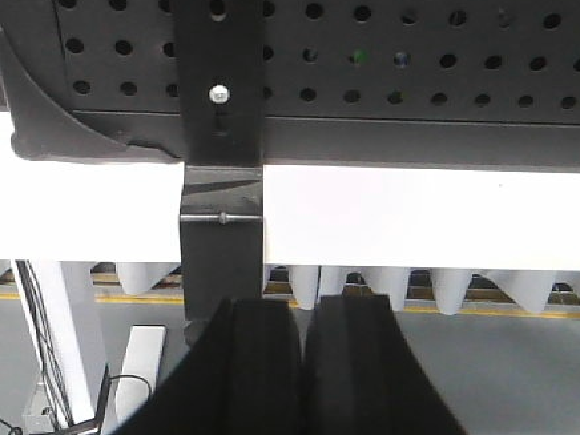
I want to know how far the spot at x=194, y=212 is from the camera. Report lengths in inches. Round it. Looks like 9 inches.
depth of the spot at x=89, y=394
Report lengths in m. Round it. The depth is 0.80 metres.
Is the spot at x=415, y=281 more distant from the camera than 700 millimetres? yes
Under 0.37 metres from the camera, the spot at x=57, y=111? yes
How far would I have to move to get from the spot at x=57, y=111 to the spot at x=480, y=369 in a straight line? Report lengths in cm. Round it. approx 112 centimetres
